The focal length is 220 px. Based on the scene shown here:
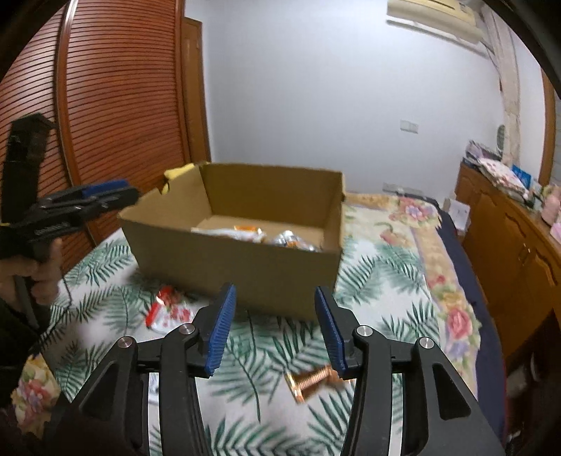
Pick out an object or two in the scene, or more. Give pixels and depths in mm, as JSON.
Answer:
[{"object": "leaf-print bedspread", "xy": [368, 281], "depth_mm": 309}, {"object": "small orange packet", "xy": [312, 382], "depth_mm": 178}]

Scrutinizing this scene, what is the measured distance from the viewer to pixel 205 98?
1.856 m

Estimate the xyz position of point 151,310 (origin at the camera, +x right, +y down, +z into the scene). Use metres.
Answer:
(-0.169, 0.107, 0.248)

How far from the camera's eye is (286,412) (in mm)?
160

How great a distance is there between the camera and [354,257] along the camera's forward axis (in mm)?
356

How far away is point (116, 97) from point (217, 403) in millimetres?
1059

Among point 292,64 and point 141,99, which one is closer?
point 141,99

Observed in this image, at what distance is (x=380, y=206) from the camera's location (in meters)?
1.066

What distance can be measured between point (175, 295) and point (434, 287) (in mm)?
771

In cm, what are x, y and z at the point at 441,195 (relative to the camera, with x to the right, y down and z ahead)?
(162.9, -36.1, 162.2)

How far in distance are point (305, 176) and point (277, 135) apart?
170.8cm

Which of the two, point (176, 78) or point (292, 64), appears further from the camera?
point (292, 64)

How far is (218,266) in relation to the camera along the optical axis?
0.766ft

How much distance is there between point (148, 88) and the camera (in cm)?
73.6

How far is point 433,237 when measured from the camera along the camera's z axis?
0.832m

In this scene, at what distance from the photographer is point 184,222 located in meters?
0.404

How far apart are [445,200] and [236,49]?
93.57 inches

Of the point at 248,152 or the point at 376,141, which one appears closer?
the point at 376,141
